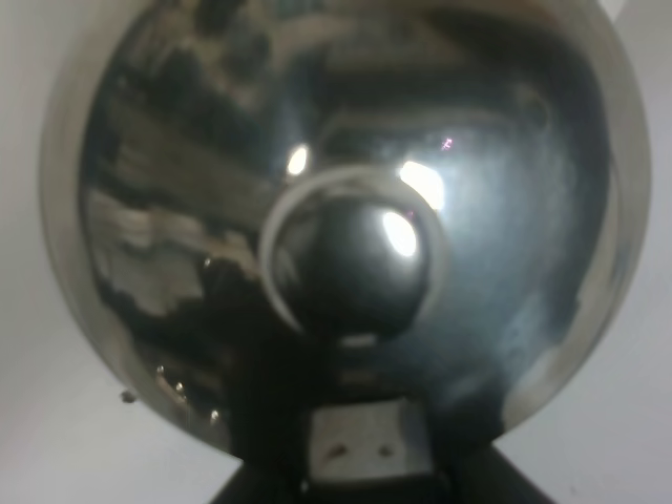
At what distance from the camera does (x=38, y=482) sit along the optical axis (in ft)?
0.85

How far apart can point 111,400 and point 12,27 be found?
0.15 m

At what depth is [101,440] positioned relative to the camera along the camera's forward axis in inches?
10.70

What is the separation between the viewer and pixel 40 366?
22.4cm

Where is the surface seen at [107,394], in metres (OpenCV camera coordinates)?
(-0.092, 0.056, 0.257)

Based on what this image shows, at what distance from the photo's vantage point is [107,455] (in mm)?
281

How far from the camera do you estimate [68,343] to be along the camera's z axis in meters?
0.23

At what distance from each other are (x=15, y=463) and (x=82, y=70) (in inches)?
6.14

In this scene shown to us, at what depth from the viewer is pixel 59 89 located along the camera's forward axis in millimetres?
174

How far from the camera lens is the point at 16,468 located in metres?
0.24

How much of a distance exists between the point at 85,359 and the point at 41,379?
0.052 feet

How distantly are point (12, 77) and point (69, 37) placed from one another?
18mm

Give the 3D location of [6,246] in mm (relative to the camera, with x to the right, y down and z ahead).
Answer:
(-96, -2, 188)

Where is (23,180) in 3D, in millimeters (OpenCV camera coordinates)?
(-88, -21, 182)

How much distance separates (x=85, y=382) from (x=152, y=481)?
9.6cm

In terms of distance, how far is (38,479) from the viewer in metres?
0.26

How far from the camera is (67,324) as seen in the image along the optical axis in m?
0.22
